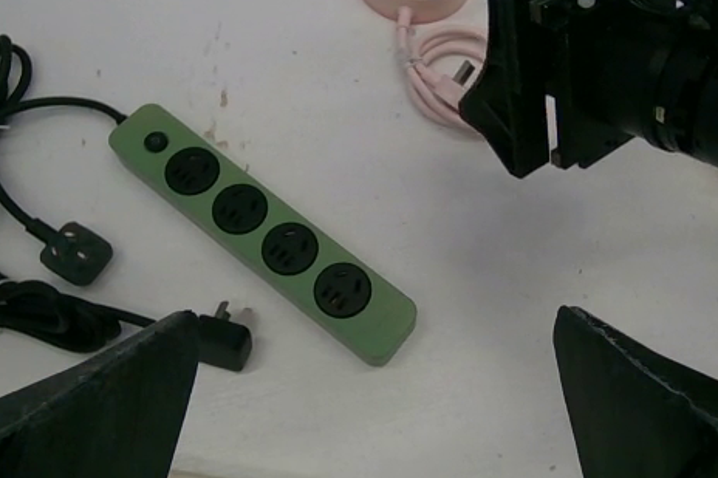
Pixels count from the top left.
To bring the black plug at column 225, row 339 to the green power strip, is the motion to the right or to the left in the image?
Options: right | left
right
Is advancing the gripper 5.5 centimeters too little to take its fingertips up to the green power strip?
Options: No | Yes
Yes
Will moving the gripper forward by 7 centimeters undershoot the black plug at the fingertips?
Options: Yes | No
Yes
